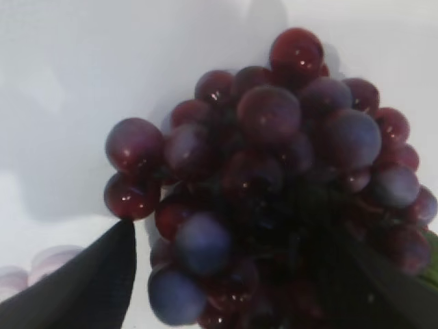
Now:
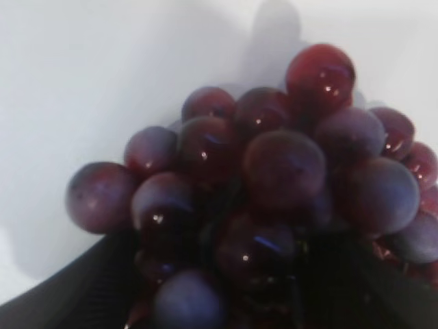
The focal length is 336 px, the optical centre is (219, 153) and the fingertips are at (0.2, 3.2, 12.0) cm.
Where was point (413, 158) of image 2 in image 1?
[385, 120]
